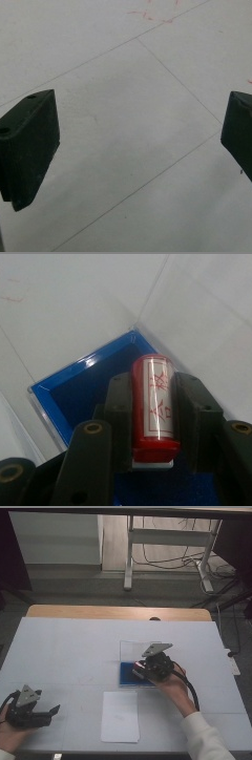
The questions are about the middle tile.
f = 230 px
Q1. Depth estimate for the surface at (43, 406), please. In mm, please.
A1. 139 mm, roughly.

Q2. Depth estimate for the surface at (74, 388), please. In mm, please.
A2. 146 mm, roughly.

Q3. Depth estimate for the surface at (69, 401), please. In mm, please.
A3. 142 mm, roughly.

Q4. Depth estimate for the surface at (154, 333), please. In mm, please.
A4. 188 mm, roughly.

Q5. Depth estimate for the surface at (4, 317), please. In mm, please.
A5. 191 mm, roughly.

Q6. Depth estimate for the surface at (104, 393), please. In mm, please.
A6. 145 mm, roughly.

